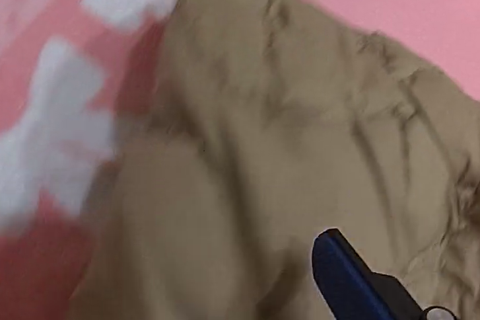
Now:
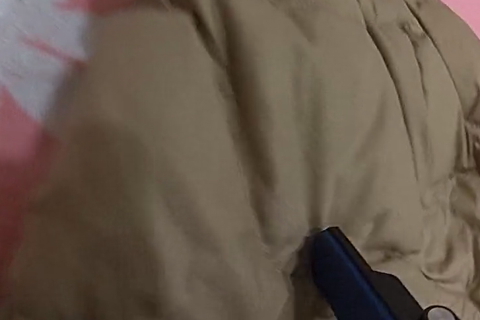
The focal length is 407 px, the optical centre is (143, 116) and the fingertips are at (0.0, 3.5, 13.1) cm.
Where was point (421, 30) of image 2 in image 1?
[412, 109]
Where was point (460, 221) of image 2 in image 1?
[448, 282]
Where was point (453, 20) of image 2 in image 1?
[447, 86]
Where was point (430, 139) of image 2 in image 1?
[413, 218]
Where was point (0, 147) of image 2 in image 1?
[43, 239]
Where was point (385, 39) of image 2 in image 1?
[371, 134]
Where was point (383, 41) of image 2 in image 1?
[368, 137]
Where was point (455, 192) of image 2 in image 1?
[445, 253]
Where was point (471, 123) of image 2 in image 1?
[462, 187]
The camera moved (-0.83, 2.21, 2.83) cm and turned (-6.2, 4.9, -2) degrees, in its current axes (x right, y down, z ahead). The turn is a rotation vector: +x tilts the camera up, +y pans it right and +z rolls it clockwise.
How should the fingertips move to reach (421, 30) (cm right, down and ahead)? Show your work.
Same point in image 1: (412, 109)
Lens distortion: too large to triangulate
Estimated depth ≈ 15.5 cm
Right of the camera ≈ 13.0 cm
Down from the camera ≈ -4.0 cm
Offset = (right, down, depth) - fingertips = (13.0, -4.0, 15.5) - (0.0, 3.5, 13.1) = (13.0, -7.5, 2.4) cm
Between the fingers? no
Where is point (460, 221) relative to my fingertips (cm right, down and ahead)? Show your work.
Same point in image 1: (448, 282)
Lens distortion: significant, but it mostly cancels in the depth
With the camera's turn undone = (448, 282) rotated by (6.2, -4.9, 2) degrees = (382, 234)
Disparity in x = 382 - 460 = -78 px
Pixels from centre = 382 - 143 = 239 px
Depth = (focal length · move right - pixels from centre · move ahead) / disparity = (407 · (-0.83) - 239 · 2.83) / (-78) = (-337.81 - 676.37) / (-78) = -1014.18 / (-78) = 13.0 cm
Right of the camera ≈ 13.5 cm
Down from the camera ≈ 4.4 cm
Offset = (right, down, depth) - fingertips = (13.5, 4.4, 13.0) - (0.0, 3.5, 13.1) = (13.5, 0.9, -0.1) cm
Between the fingers? no
